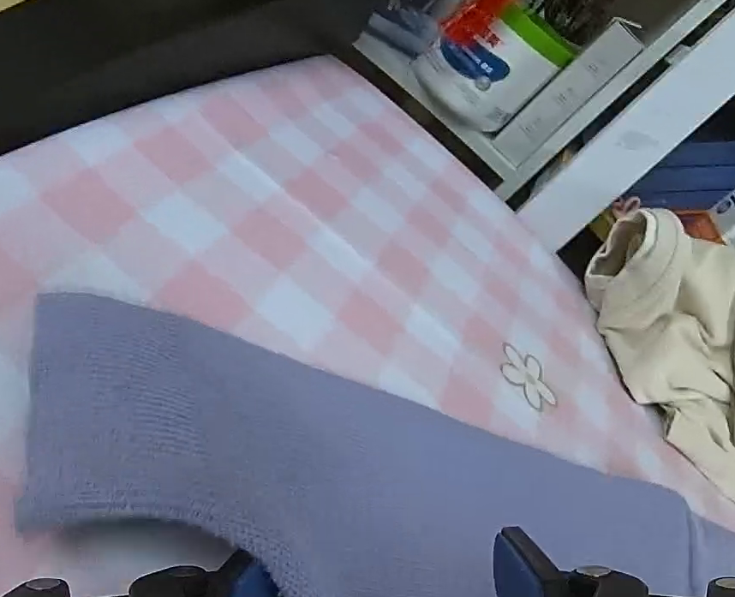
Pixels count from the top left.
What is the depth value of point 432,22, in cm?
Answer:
Somewhere near 51.4 centimetres.
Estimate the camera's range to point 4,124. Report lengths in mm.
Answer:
About 194 millimetres from the camera.
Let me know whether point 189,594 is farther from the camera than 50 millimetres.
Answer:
yes
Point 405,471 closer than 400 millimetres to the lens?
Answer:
yes
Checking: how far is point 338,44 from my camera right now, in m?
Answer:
I'd say 0.418 metres.
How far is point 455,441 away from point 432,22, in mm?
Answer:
Approximately 409 millimetres.
